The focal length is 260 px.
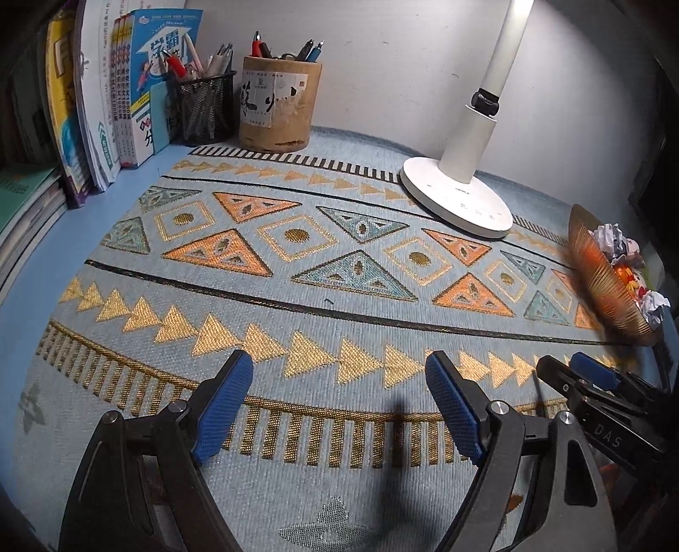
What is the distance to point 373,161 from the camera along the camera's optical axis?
319 millimetres

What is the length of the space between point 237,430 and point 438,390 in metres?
0.095

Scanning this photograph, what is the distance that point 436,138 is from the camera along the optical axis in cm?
33.4

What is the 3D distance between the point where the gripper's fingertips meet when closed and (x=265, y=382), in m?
0.041

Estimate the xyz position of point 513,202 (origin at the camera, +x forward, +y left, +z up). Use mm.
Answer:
(359, -305, 140)

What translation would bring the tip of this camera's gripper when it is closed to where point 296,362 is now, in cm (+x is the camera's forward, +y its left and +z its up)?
(0.5, 2.1, -0.8)

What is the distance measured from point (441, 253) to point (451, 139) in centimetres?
17.9

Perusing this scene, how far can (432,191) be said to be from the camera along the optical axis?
0.260 m

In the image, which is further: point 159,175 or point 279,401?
point 159,175

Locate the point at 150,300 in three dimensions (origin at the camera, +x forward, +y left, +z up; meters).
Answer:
(0.138, 0.121, -0.011)

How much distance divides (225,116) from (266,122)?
87 mm

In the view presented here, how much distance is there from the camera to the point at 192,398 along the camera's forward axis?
0.240 feet

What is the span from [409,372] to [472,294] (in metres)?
0.098

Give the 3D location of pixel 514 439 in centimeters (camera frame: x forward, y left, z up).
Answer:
(5.3, -5.2, -4.6)

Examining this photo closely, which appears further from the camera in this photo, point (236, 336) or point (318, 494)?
point (236, 336)

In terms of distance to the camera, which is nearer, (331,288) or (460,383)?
(460,383)

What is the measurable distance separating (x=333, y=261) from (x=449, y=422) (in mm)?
134

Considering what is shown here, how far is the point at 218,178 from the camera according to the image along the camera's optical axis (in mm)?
235

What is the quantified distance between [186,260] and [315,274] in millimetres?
94

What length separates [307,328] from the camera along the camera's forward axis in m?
0.150

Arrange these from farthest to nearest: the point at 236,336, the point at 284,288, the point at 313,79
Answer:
the point at 313,79 → the point at 284,288 → the point at 236,336

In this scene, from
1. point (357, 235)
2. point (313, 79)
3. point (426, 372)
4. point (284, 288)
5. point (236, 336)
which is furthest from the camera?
point (313, 79)

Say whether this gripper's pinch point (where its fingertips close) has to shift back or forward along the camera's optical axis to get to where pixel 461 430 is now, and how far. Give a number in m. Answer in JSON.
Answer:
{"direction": "back", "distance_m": 0.059}

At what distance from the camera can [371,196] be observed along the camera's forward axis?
257 millimetres

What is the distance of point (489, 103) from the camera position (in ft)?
0.720

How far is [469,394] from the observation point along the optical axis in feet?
0.254

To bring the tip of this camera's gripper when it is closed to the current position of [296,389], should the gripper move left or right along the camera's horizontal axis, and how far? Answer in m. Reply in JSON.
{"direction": "left", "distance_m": 0.020}
